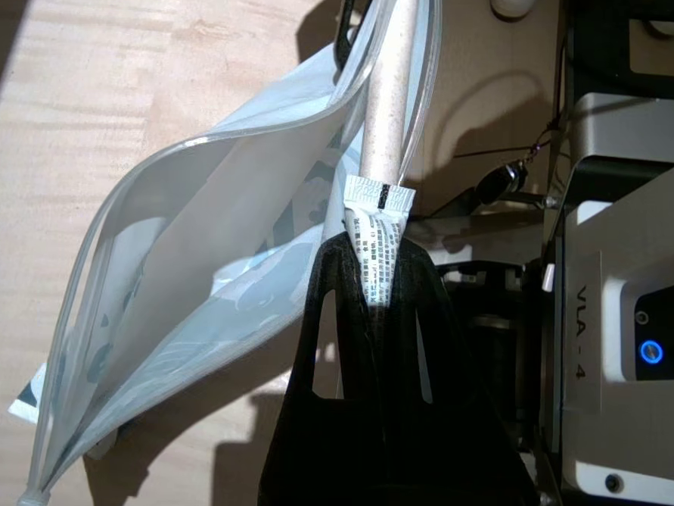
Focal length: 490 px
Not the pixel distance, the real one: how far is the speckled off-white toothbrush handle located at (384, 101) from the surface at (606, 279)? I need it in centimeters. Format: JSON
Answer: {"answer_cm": 24}
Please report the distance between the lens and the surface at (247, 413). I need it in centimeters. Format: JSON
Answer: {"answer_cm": 22}
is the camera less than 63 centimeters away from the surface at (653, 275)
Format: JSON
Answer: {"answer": true}
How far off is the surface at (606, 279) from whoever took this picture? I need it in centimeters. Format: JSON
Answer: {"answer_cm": 30}
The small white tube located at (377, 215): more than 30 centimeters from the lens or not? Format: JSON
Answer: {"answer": false}
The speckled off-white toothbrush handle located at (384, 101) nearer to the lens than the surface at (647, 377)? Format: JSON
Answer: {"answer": true}
